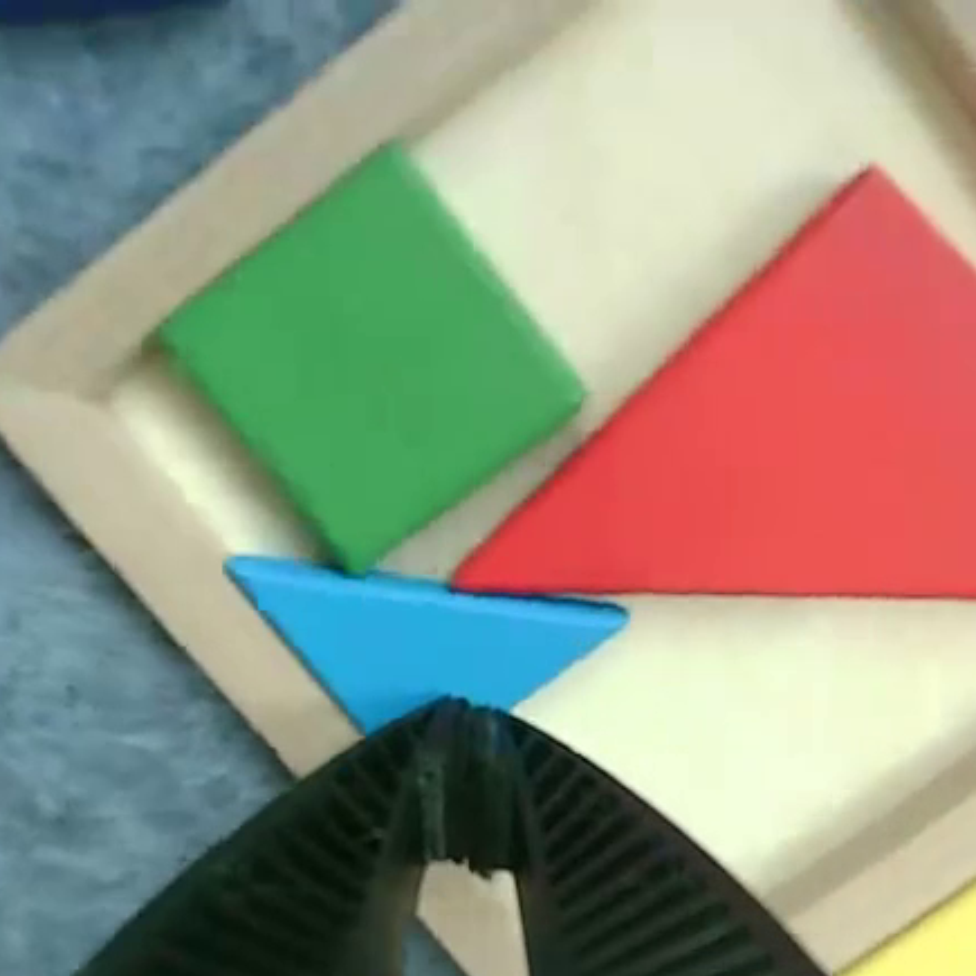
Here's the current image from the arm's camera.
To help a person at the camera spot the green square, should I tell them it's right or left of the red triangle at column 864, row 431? Left
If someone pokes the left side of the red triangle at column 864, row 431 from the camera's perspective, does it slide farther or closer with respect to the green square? Farther
